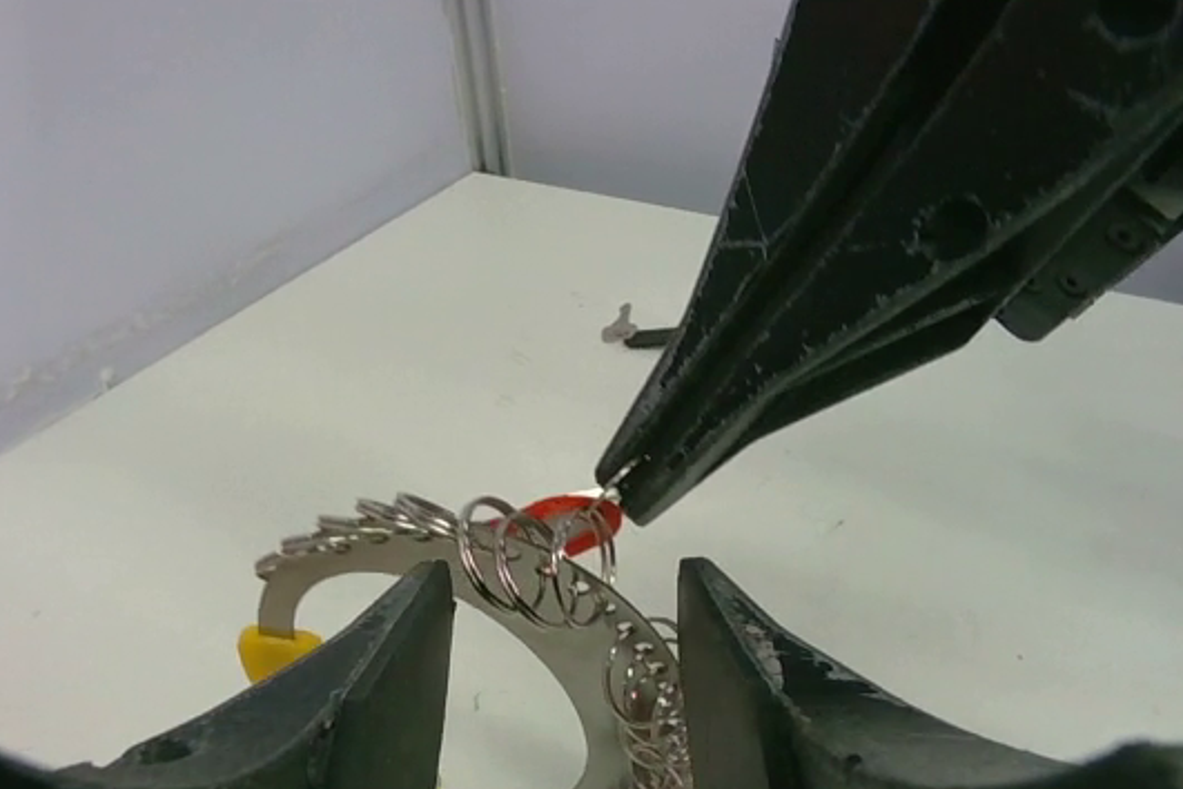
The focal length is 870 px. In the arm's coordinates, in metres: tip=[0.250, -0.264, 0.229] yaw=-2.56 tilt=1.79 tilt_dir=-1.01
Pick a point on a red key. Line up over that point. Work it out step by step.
Red key: pixel (566, 518)
Spot straight below the gripper: (571, 641)
Offset right in the image ≈ 0.001 m
Offset up in the image ≈ 0.014 m
Image right, in the arm's axes = (cos(yaw), sin(yaw)) = (cos(-2.56), sin(-2.56)) = (-0.836, -0.549)
Image up, in the arm's axes = (-sin(yaw), cos(yaw)) = (0.549, -0.836)
Move = offset right × image right + offset up × image up = 0.001 × (-0.836, -0.549) + 0.014 × (0.549, -0.836) = (0.007, -0.012) m
New position = tip + move = (0.250, -0.264) + (0.007, -0.012) = (0.257, -0.276) m
Length of the move = √(0.007² + (-0.012)²) = 0.014 m
Lined up to begin with (within 0.02 m)? 0.014 < 0.02, so yes
